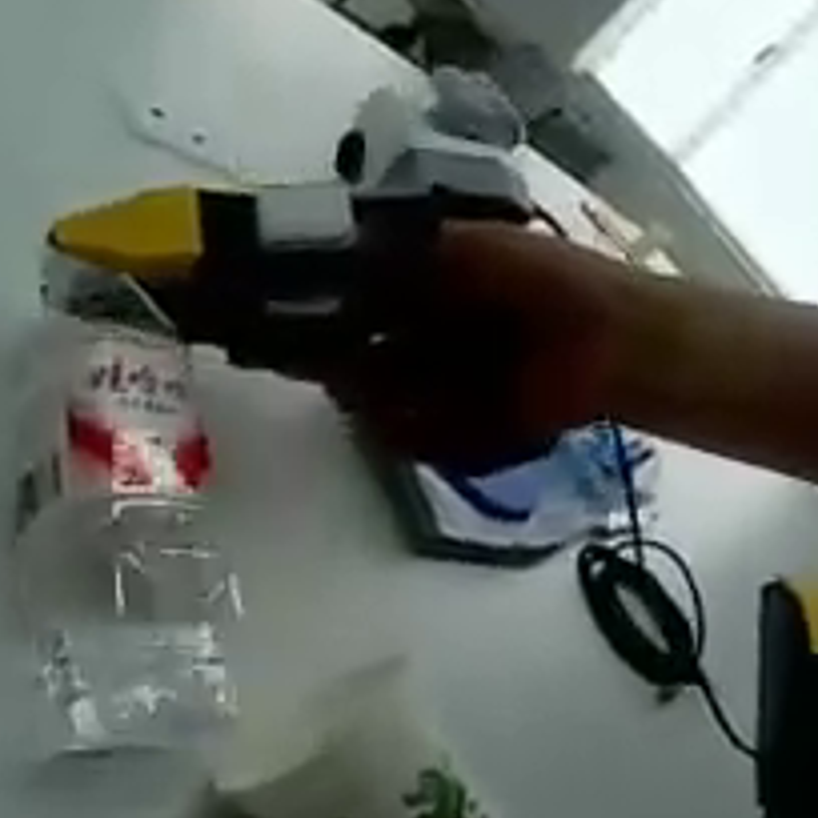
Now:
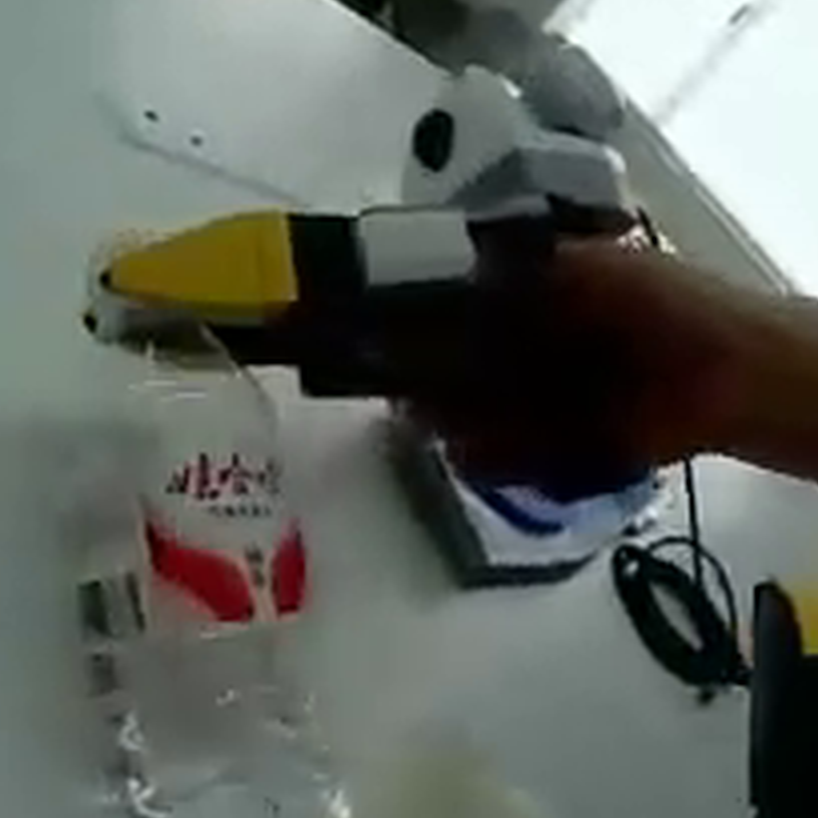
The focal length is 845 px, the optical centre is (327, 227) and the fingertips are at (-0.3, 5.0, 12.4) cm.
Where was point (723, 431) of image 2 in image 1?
[606, 395]
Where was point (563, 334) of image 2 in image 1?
[456, 307]
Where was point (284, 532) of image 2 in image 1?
[188, 430]
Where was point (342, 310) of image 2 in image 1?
[241, 265]
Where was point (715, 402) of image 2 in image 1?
[593, 367]
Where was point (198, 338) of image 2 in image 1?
[141, 306]
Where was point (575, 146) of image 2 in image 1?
[468, 148]
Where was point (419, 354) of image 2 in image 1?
[313, 309]
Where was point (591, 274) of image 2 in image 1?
[478, 253]
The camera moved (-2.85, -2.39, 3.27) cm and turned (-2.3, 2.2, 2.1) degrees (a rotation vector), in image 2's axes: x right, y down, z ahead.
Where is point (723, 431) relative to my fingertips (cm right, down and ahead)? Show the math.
Same point in image 1: (606, 395)
Lens distortion: too large to triangulate
Estimated depth: about 25.5 cm
Right of the camera: about 13.3 cm
Down from the camera: about 6.8 cm
From the fingertips = (right, down, depth) - fingertips = (13.3, 6.8, 25.5) - (-0.3, 5.0, 12.4) = (13.6, 1.8, 13.1) cm
Between the fingers? no
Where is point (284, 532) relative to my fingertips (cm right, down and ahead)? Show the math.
Same point in image 1: (188, 430)
Lens distortion: small
With the camera's turn undone = (188, 430) rotated by (2.3, -2.2, -2.1) degrees = (163, 401)
Disparity in y = 401 - 532 = -131 px
Pixels from centre = 401 - 227 = 174 px
Depth = (focal length * move down - pixels from centre * move ahead) / disparity = (845 * (-2.39) - 174 * 3.27) / (-131) = (-2019.55 - 568.98) / (-131) = -2588.53 / (-131) = 19.8 cm
Right of the camera: about -1.1 cm
Down from the camera: about 7.5 cm
From the fingertips = (right, down, depth) - fingertips = (-1.1, 7.5, 19.8) - (-0.3, 5.0, 12.4) = (-0.8, 2.5, 7.4) cm
Between the fingers? no
